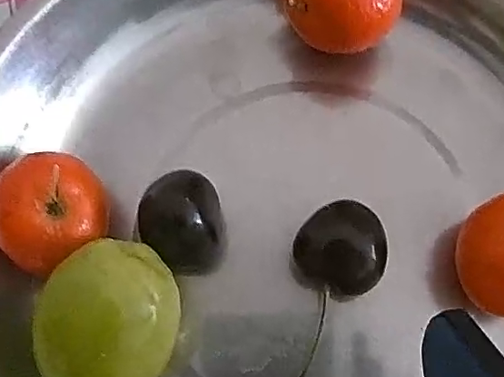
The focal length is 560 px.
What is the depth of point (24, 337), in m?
0.163
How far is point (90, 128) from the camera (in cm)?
19.0
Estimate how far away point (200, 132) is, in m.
0.188
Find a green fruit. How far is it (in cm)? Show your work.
Position in the image: (108, 310)
Edges: (34, 312), (174, 340)
Span in pixels = √((174 − 34)² + (340 − 312)²) = 143 px
Real span ≈ 3.8 cm
Depth = focal length × real span ÷ span in pixels = 560 × 3.8 ÷ 143 = 14.9 cm
